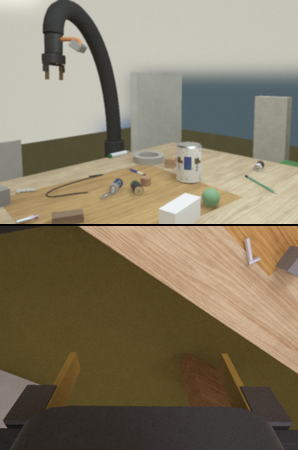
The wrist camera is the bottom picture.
> Is the hex key at (250, 252) more distant from the camera than 0.6 m?
no
> Estimate how far the hex key at (250, 252) lies from the point at (249, 314) in the physical scene.
A string stretched from the point at (249, 314) to the hex key at (250, 252) would measure 0.133 m.
> Say which is more distant from the camera: the point at (195, 358) or the block at (297, 262).
Looking at the point at (195, 358) and the block at (297, 262), the one further back is the point at (195, 358).
> The point at (183, 234) further away than the point at (102, 292)?
no
> Can you tell me whether the point at (252, 362) or the point at (249, 314) is closer to the camera?
Comparing the point at (252, 362) and the point at (249, 314), the smaller distance from the camera belongs to the point at (249, 314).
